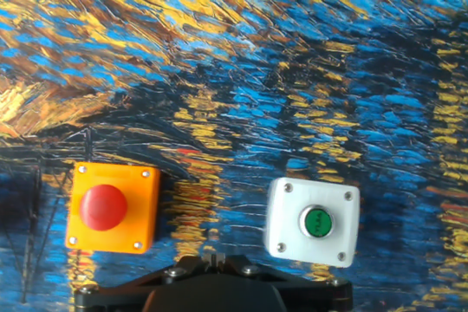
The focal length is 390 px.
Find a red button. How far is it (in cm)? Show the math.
Position in the image: (103, 204)
Edges: (86, 224), (119, 190)
Span in pixels = √((119 - 86)² + (224 - 190)²) = 47 px
True span ≈ 3.9 cm
Depth = focal length · true span / span in pixels = 390 · 3.9 / 47 = 32.4 cm
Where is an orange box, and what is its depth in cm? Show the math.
Position in the image: (126, 238)
Edges: (70, 204), (156, 211)
Span in pixels = √((156 - 70)² + (211 - 204)²) = 86 px
True span ≈ 7.7 cm
Depth = focal length · true span / span in pixels = 390 · 7.7 / 86 = 34.9 cm
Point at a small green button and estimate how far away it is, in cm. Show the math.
Position in the image: (317, 217)
Edges: (308, 212), (328, 232)
Span in pixels = √((328 - 308)² + (232 - 212)²) = 28 px
True span ≈ 2.3 cm
Depth = focal length · true span / span in pixels = 390 · 2.3 / 28 = 32.0 cm
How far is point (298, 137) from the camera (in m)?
0.424
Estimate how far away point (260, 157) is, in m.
0.423
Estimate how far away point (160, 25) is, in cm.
43.9
